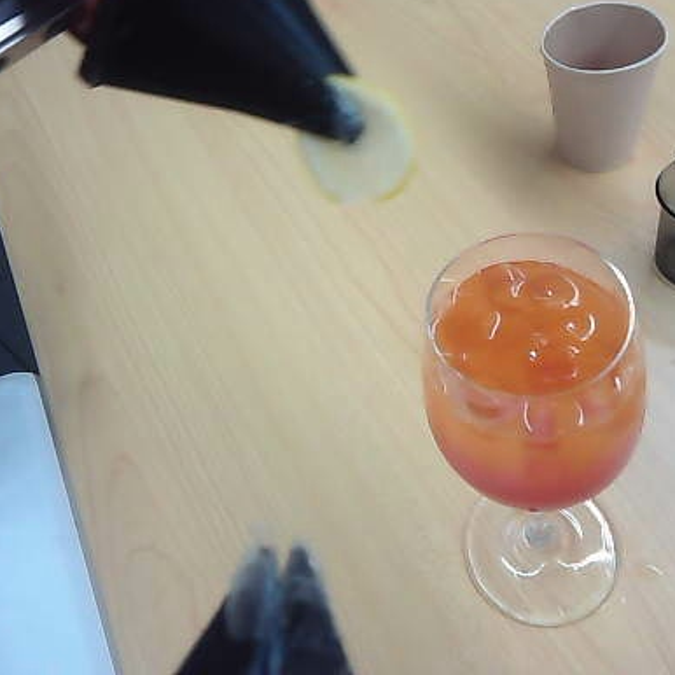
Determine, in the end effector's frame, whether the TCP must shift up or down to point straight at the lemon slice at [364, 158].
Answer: Down
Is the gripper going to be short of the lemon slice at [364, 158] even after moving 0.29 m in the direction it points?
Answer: No
